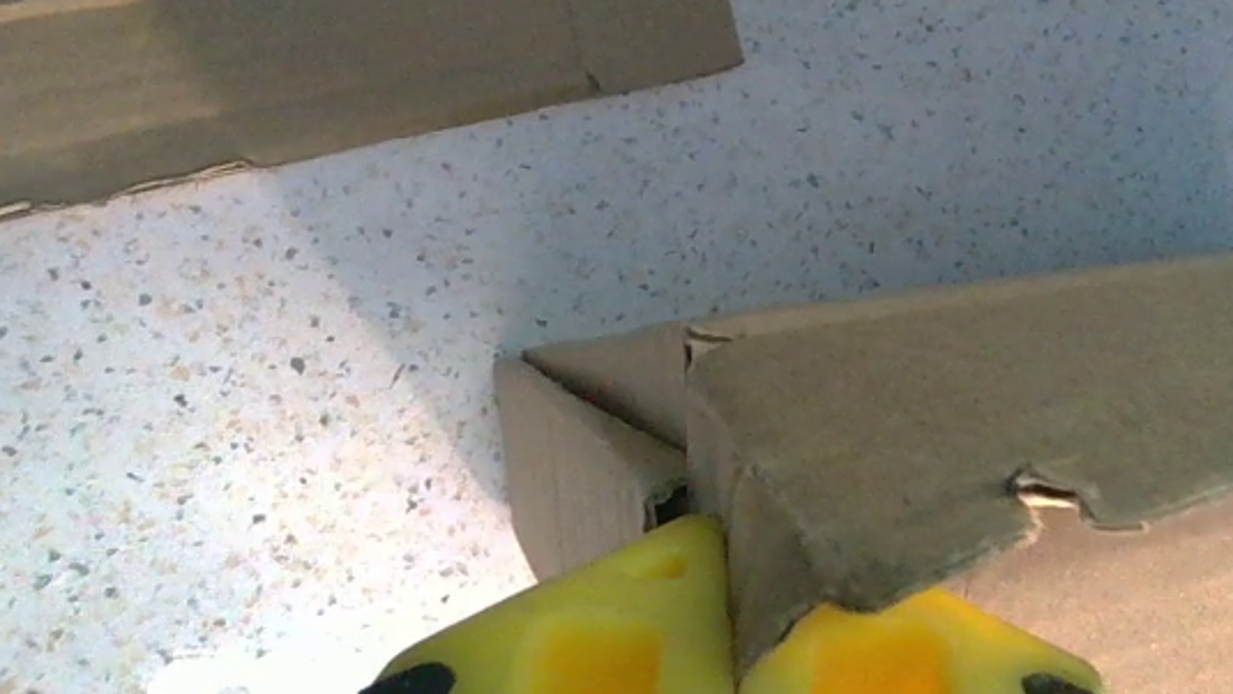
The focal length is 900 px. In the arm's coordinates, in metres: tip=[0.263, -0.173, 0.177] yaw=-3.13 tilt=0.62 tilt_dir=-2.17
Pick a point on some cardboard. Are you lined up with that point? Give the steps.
Cardboard: pixel (1181, 466)
Spot straight below the gripper: (636, 490)
Error right in the image ≈ 0.035 m
Error up in the image ≈ 0.013 m
Image right, in the arm's axes = (cos(yaw), sin(yaw)) = (cos(-3.13), sin(-3.13)) = (-1.000, -0.012)
Image up, in the arm's axes = (-sin(yaw), cos(yaw)) = (0.012, -1.000)
Move = error right · image right + error up · image up = 0.035 · (-1.000, -0.012) + 0.013 · (0.012, -1.000) = (-0.035, -0.013) m
New position = tip + move = (0.263, -0.173) + (-0.035, -0.013) = (0.228, -0.186) m
Length of the move = √((-0.035)² + (-0.013)²) = 0.037 m
Lined up (within 0.02 m)? 0.037 ≥ 0.02, so no
